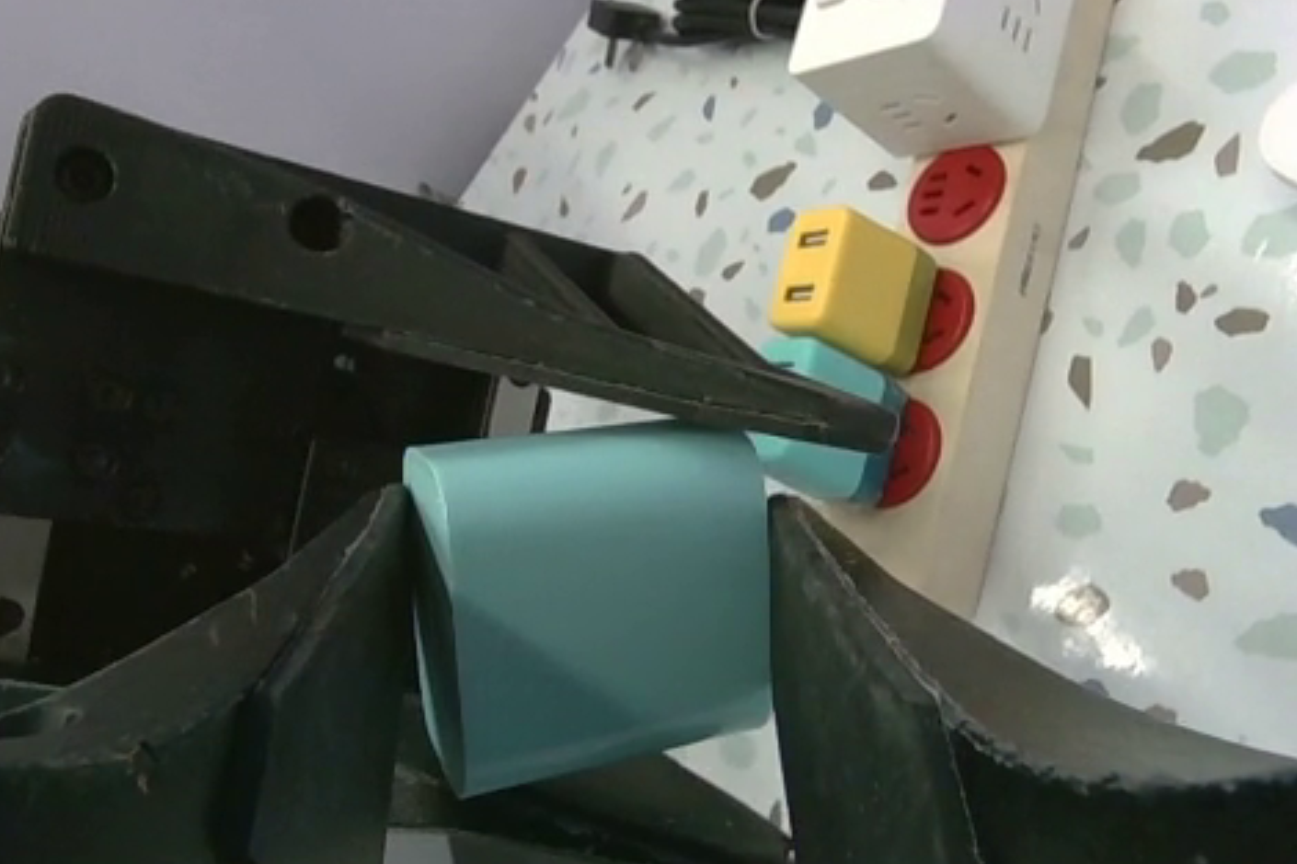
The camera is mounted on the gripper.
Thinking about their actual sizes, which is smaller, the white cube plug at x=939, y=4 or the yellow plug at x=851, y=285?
the yellow plug

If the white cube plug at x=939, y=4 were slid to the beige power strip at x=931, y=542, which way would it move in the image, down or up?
down

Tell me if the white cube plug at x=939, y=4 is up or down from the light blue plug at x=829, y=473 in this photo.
up

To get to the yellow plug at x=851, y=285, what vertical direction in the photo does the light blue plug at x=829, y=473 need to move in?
up

